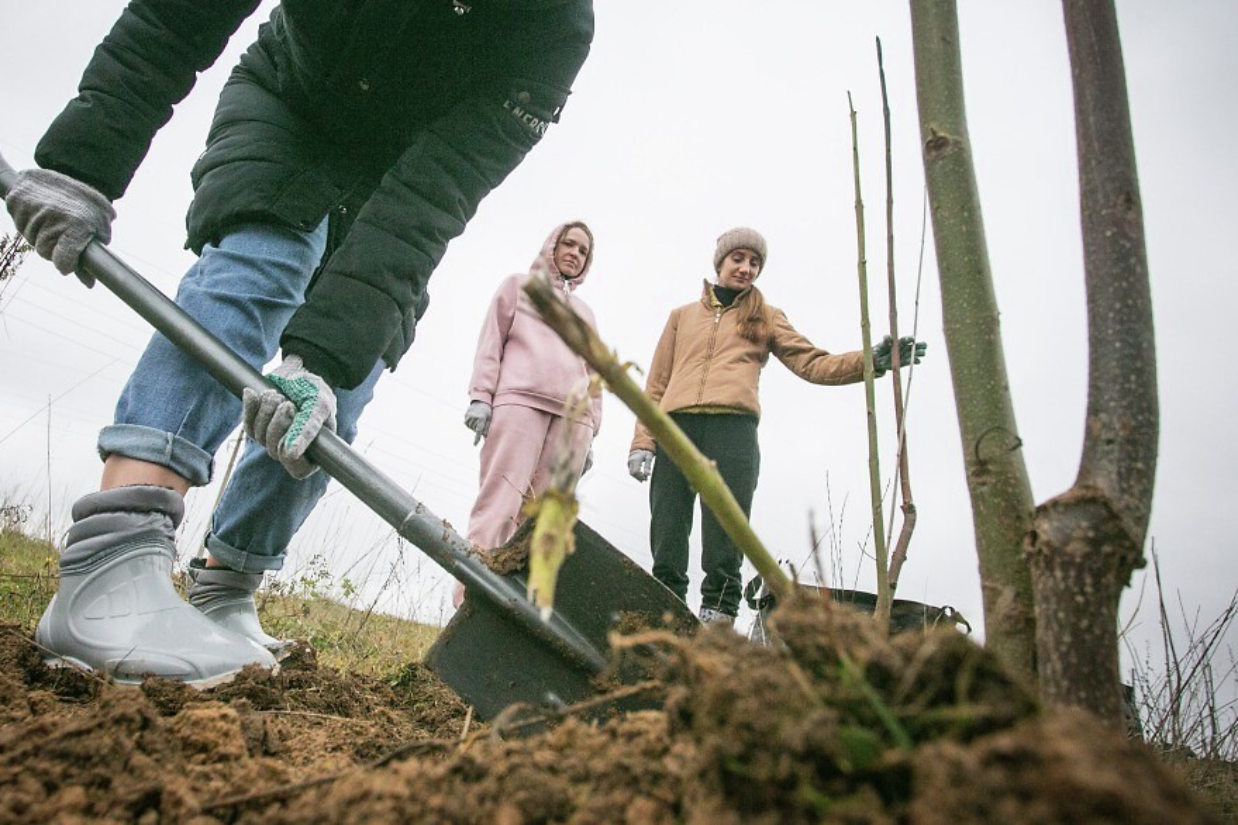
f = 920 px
Compute the depth of the gray work glove located at (289,414) in camera coordinates. about 1068 millimeters
What distance separates the shovel from the camera? about 1009 millimeters
What's the depth of the surface at (902,669) in this frame? about 431 millimeters
From where this photo was taken, how far away is the white rubber boot located at (134,599)? about 937 millimeters
What's the range from the camera to the surface at (509,66)? about 1263 millimeters
I'd like the distance from the camera to the surface at (107,175). about 1130 millimeters
Distance of the surface at (338,368) from the lens? about 1120 millimeters
